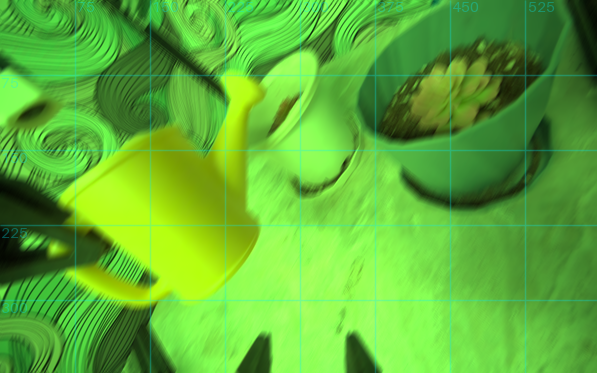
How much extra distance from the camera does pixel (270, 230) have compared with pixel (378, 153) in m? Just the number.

0.099

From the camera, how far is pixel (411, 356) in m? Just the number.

0.207

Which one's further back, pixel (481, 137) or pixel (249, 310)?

pixel (249, 310)

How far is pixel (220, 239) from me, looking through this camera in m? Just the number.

0.176

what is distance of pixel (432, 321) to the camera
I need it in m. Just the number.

0.204

